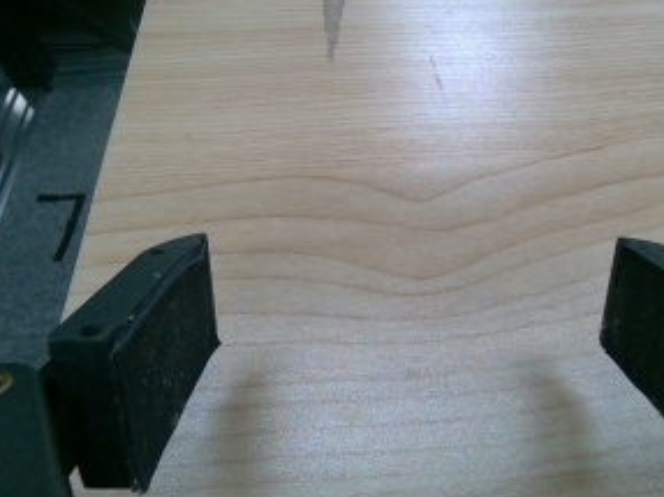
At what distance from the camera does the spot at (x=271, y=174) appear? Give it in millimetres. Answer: Its depth is about 147 millimetres.
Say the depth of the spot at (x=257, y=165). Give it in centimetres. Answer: Roughly 15.0 centimetres from the viewpoint.
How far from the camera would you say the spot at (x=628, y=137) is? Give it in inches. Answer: That's 5.7 inches.
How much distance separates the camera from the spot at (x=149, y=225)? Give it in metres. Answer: The camera is 0.140 metres from the spot at (x=149, y=225).
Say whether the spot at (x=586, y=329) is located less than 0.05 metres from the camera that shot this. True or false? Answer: false
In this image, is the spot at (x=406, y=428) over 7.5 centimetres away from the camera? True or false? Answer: true
